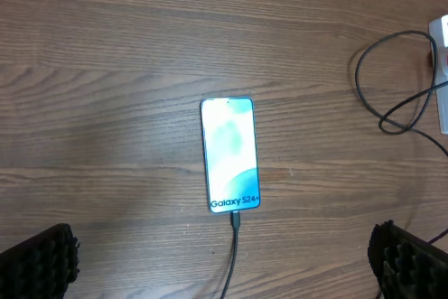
In the camera's image, would moving the socket straight to the right head it toward the phone?
=> No.
If the image is given a quarter turn clockwise, would the phone end up below or above the socket?
=> Above.
